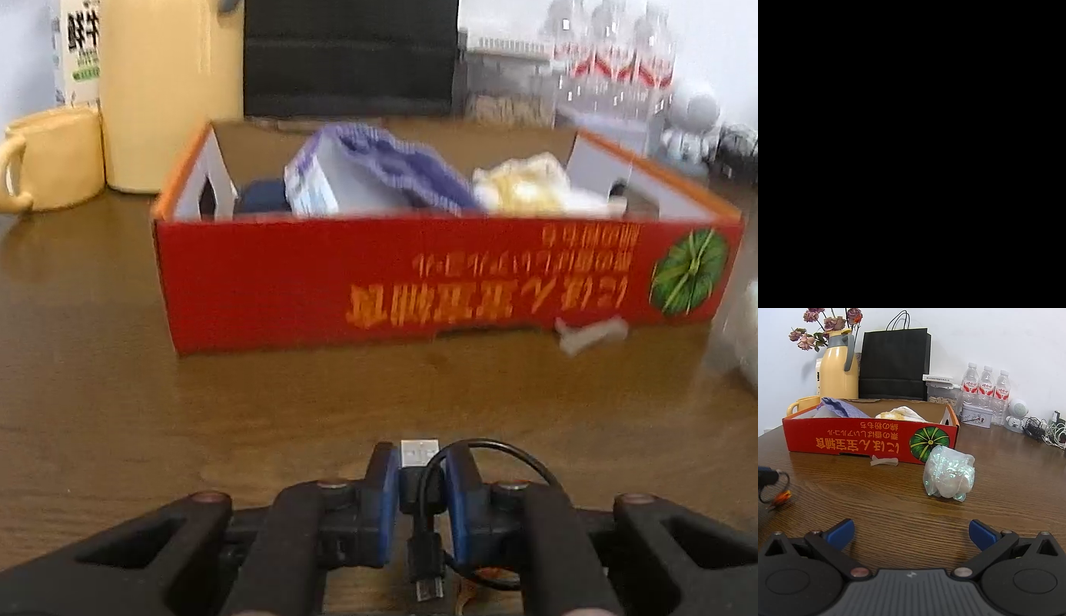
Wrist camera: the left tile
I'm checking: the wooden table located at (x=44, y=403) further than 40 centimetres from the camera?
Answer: no
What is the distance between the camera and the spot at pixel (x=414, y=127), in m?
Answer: 0.459 metres, roughly.
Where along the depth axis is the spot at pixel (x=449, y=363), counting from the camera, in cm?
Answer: Looks like 27.6 centimetres.
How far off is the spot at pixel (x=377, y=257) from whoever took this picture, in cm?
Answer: 26.0 centimetres.
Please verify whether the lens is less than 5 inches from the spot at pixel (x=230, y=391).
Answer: no
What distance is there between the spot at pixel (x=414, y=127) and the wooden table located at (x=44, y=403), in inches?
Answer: Around 13.8 inches.
